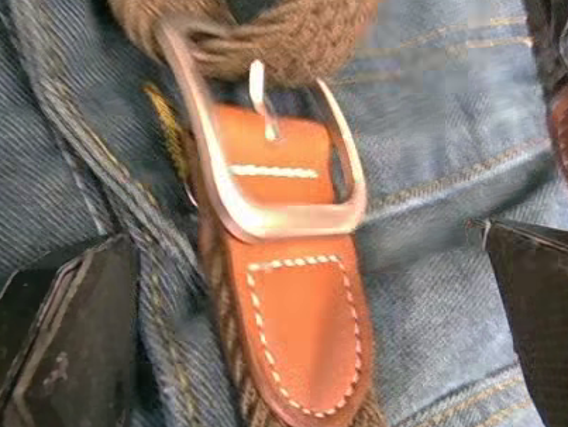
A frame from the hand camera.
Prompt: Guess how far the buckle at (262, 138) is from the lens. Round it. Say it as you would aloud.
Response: ten centimetres

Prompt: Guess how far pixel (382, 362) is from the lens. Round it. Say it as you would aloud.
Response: eleven centimetres

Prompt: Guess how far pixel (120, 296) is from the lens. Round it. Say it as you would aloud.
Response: eight centimetres

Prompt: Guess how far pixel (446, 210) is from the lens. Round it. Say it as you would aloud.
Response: thirteen centimetres

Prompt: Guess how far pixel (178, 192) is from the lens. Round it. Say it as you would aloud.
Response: ten centimetres

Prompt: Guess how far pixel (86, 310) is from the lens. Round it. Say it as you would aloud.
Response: seven centimetres

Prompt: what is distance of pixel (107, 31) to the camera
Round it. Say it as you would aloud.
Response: ten centimetres

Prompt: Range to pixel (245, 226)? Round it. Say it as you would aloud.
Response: nine centimetres

